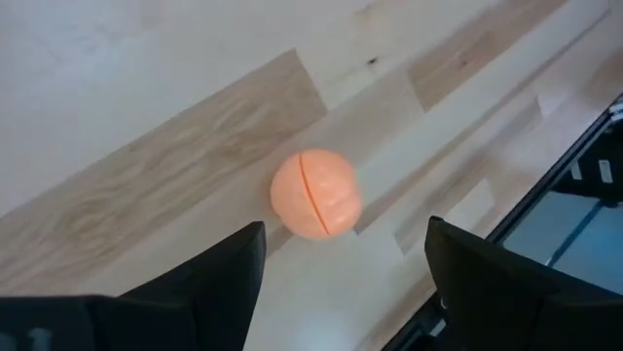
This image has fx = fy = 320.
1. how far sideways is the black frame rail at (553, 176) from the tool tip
right 9.8 inches
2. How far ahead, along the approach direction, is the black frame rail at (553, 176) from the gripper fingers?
8.8 inches
